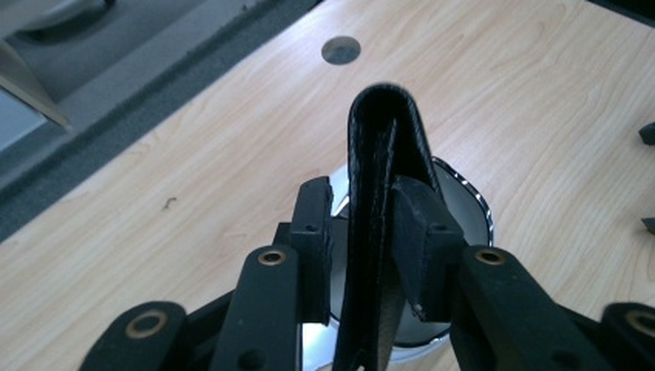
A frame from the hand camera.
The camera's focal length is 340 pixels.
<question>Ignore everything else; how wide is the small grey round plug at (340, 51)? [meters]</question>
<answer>Around 0.048 meters.</answer>
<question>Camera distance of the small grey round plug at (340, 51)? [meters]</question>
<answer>Around 0.416 meters.</answer>
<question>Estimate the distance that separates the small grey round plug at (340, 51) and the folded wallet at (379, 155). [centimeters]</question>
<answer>Around 36.2 centimeters.</answer>
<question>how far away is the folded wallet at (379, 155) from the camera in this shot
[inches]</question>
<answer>Around 3.6 inches.</answer>
